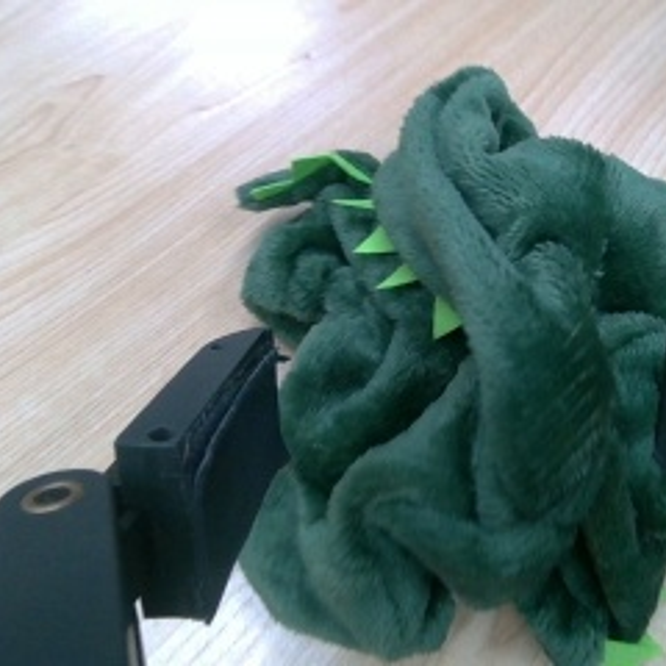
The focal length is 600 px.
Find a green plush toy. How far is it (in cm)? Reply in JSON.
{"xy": [467, 287], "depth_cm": 12.2}
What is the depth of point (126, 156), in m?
0.26
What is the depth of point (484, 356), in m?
0.12
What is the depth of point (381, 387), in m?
0.16
